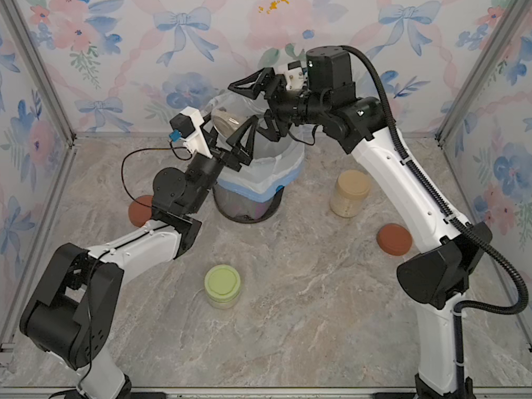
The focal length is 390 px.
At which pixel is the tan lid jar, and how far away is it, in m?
(349, 193), 0.960 m
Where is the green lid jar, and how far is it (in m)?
(222, 284), 0.858 m
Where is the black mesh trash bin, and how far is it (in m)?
(238, 208), 0.980 m
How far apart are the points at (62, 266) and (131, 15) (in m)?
0.70
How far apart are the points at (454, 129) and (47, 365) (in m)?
1.26
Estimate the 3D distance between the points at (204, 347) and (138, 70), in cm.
73.4
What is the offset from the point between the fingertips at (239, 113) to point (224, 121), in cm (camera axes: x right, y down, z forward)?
-2.8, 2.0, -3.4
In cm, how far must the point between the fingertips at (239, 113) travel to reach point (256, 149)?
8.1
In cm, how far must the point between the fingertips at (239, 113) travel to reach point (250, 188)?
18.1
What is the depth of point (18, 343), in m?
0.84
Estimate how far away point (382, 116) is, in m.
0.58
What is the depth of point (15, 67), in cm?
98.6
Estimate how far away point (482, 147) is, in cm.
108.3
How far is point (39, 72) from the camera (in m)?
1.05
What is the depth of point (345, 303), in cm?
90.2
